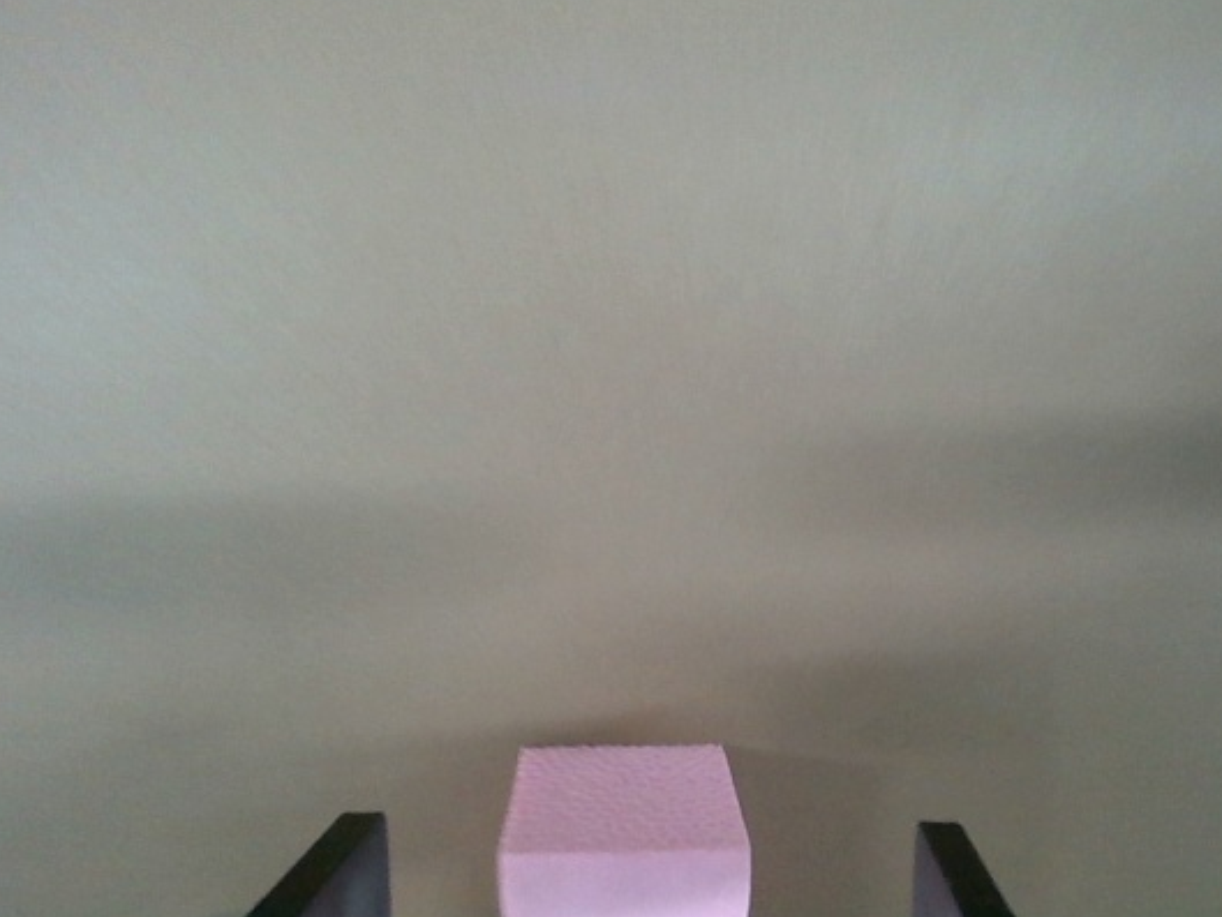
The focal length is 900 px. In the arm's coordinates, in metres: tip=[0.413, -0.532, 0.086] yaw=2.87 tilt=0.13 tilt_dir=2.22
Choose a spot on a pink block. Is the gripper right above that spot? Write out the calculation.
Pink block: pixel (622, 862)
Where the gripper would land: (639, 690)
Error right in the image ≈ -0.006 m
Error up in the image ≈ -0.015 m
Image right, in the arm's axes = (cos(yaw), sin(yaw)) = (cos(2.87), sin(2.87)) = (-0.963, 0.268)
Image up, in the arm's axes = (-sin(yaw), cos(yaw)) = (-0.268, -0.963)
Move = error right × image right + error up × image up = -0.006 × (-0.963, 0.268) + (-0.015) × (-0.268, -0.963) = (0.010, 0.013) m
New position = tip + move = (0.413, -0.532) + (0.010, 0.013) = (0.423, -0.519) m
Length of the move = √(0.010² + 0.013²) = 0.016 m
Lined up (within 0.02 m)? 0.016 < 0.02, so yes
